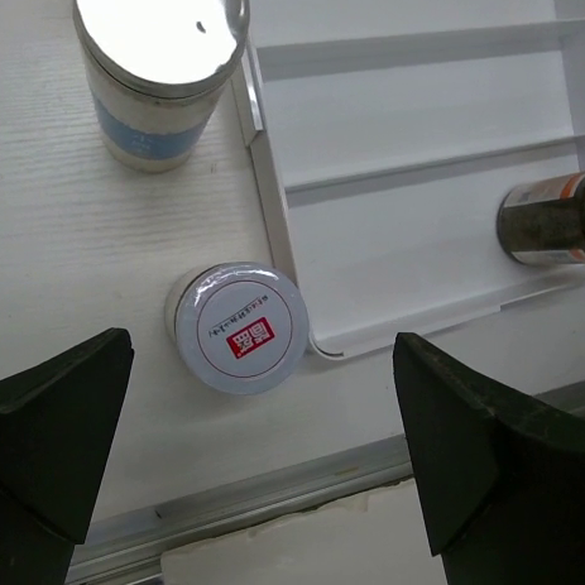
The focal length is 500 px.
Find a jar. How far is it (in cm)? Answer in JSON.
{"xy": [162, 41], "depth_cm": 16.1}
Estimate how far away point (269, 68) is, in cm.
31.4
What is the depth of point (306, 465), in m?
0.34
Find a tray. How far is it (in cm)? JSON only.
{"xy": [401, 101], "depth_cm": 34.2}
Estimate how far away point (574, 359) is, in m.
0.40
